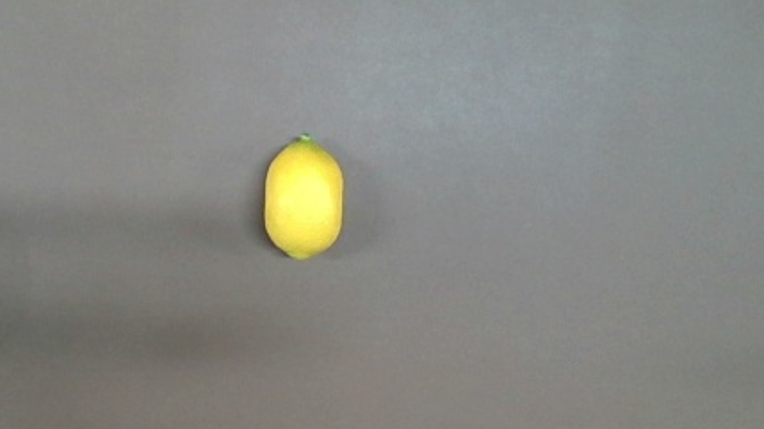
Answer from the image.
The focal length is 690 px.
the lemon major axis length: 3.5 in.
gripper opening for the lemon: 2.2 in.
